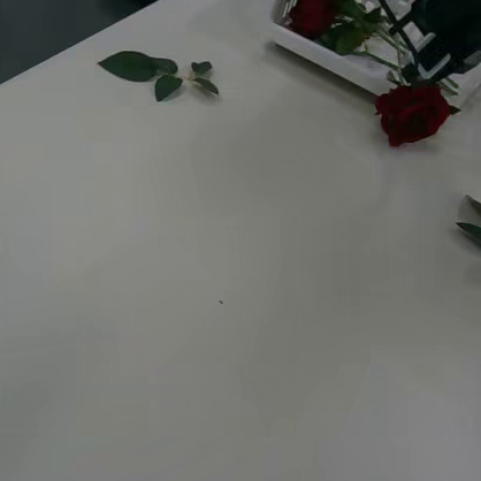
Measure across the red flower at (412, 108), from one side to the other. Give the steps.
True size ≈ 7.6 cm
Opposite edges: (404, 87), (424, 138)
Size in pixels = √((424 − 404)² + (138 − 87)²) = 55 px
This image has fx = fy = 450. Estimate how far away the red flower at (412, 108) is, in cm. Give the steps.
Depth = focal length × true size ÷ size in pixels = 450 × 7.6 ÷ 55 = 62.2 cm
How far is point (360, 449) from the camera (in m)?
0.38
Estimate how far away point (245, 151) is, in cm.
56.0
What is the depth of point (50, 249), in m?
0.42
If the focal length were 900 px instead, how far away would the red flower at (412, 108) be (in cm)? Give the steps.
Depth = focal length × true size ÷ size in pixels = 900 × 7.6 ÷ 55 = 124.4 cm
